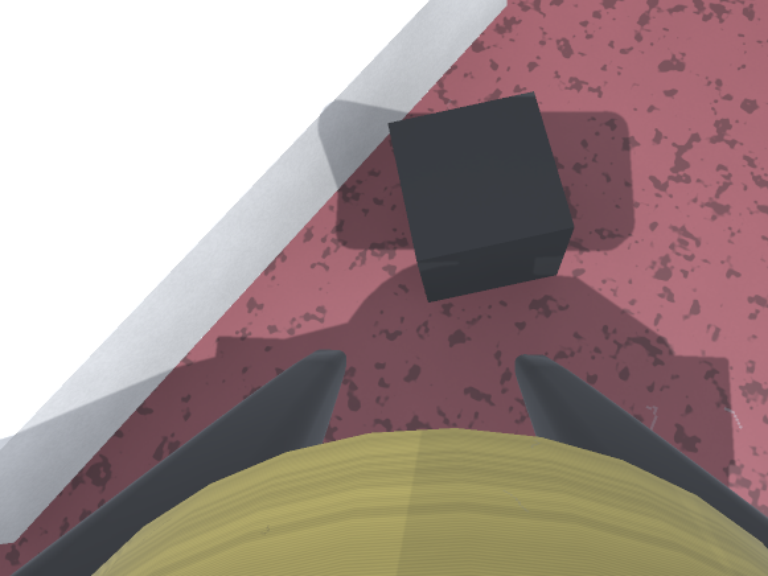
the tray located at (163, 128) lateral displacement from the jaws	Left 3 in
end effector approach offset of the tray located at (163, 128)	2 in
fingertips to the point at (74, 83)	5 in
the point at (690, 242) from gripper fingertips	3 in
